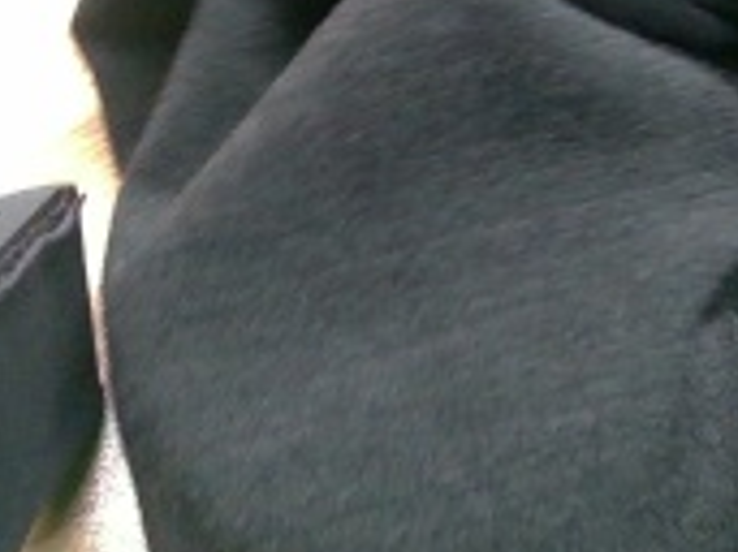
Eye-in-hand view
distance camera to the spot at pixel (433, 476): 0.08 m.
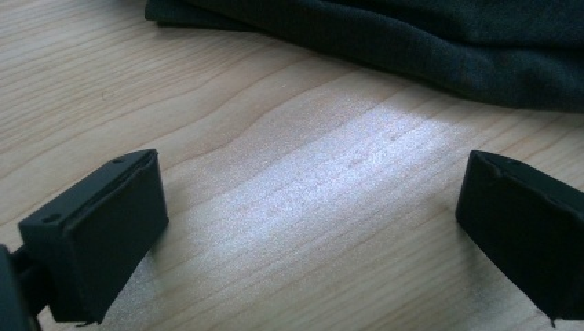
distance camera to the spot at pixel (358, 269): 0.09 m.
